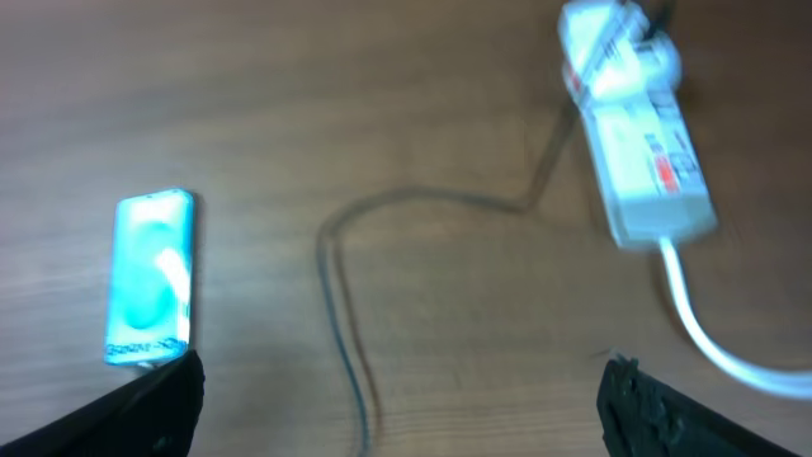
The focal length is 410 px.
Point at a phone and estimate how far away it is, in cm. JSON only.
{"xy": [154, 232], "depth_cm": 35.8}
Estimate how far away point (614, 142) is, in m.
0.311
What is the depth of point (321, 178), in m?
0.362
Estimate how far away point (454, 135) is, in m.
0.358
